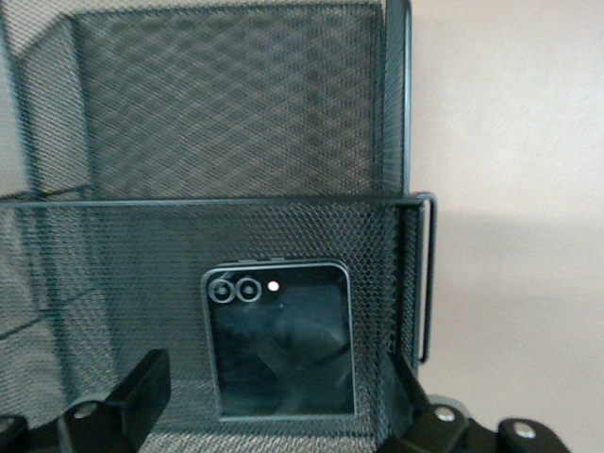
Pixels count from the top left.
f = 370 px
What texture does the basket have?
Fine metal mesh
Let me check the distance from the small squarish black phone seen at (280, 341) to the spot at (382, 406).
12.7 centimetres
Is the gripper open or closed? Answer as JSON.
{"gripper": "open"}
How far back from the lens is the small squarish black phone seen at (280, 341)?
19.0 centimetres
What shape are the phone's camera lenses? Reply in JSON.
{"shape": "round"}
